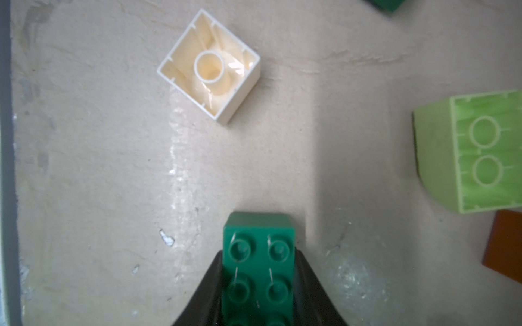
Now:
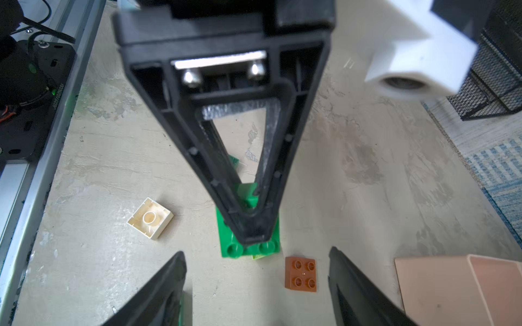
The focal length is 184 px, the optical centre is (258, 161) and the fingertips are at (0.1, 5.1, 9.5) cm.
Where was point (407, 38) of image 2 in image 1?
out of view
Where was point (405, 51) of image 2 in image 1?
out of view
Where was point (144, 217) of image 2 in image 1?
[197, 65]
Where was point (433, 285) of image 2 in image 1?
out of view
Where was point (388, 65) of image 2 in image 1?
out of view
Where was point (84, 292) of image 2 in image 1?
[111, 197]
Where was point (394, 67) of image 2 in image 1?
out of view
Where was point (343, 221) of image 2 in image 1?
out of view
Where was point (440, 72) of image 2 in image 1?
out of view
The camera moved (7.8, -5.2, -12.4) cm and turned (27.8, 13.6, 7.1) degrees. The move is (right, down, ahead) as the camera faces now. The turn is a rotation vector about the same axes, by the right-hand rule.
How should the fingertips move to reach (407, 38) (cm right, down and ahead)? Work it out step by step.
Same point in image 1: out of view, so can't triangulate
Depth by eye ≈ 8.0 cm
Right of the camera ≈ 6.6 cm
Down from the camera ≈ -5.0 cm
From the fingertips = (right, down, depth) - fingertips = (6.6, -5.0, 8.0) - (0.1, 5.1, 9.5) = (6.5, -10.1, -1.5) cm
Between the fingers? no
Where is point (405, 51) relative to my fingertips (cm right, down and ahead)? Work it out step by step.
Same point in image 1: out of view, so can't triangulate
Depth by eye ≈ 8.2 cm
Right of the camera ≈ 6.7 cm
Down from the camera ≈ -4.6 cm
From the fingertips = (right, down, depth) - fingertips = (6.7, -4.6, 8.2) - (0.1, 5.1, 9.5) = (6.6, -9.7, -1.3) cm
Between the fingers? no
